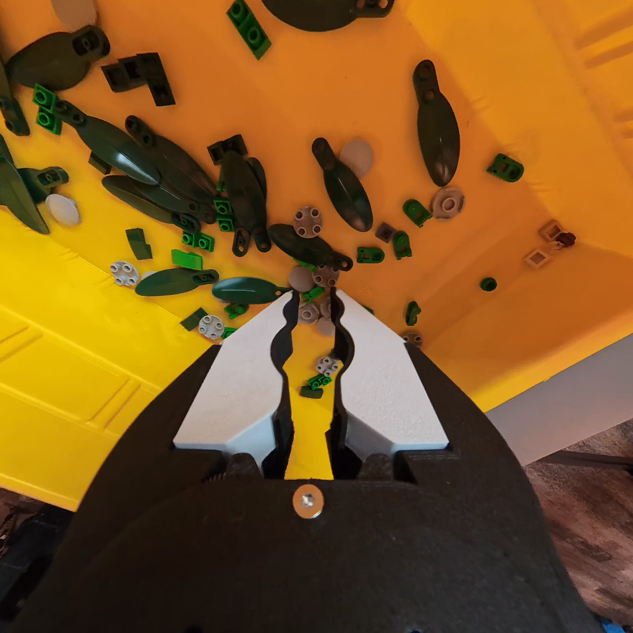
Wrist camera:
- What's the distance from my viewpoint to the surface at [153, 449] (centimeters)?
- 6cm
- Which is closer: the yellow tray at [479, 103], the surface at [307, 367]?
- the yellow tray at [479, 103]
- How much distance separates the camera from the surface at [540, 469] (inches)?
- 54in
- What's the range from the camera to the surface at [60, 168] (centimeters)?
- 13cm
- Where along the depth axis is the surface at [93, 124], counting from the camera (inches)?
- 5in
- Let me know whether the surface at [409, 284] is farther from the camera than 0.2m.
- no
